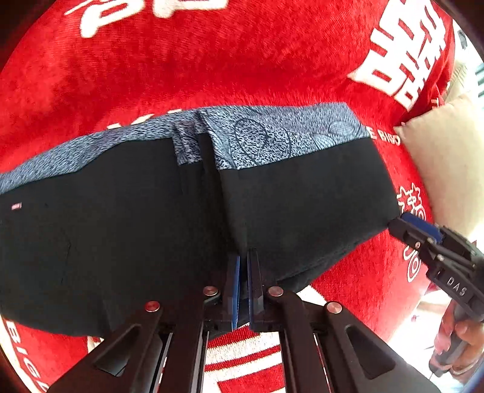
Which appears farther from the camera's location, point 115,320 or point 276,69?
point 276,69

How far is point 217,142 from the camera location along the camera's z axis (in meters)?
0.13

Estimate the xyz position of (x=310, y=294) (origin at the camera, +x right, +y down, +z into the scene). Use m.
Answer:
(0.065, 0.086, 0.160)

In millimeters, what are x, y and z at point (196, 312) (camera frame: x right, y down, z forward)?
(-18, 41, 62)

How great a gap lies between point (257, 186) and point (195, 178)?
47 mm

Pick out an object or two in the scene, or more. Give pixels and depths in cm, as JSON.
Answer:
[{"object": "blue-grey patterned waistband", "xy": [189, 147], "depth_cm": 14.1}]

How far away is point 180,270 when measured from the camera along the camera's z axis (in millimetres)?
125

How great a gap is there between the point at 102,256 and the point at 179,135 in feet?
0.40

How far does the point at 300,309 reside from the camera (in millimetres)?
62

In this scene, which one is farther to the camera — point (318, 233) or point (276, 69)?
point (276, 69)

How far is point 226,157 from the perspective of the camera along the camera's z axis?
0.13 metres

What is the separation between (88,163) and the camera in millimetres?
135

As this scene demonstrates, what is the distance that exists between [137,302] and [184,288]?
0.04 metres

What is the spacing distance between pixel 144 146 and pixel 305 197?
14.4 cm

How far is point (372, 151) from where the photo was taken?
17.4 centimetres

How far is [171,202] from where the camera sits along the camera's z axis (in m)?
0.14

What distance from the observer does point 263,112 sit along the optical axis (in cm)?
15.9
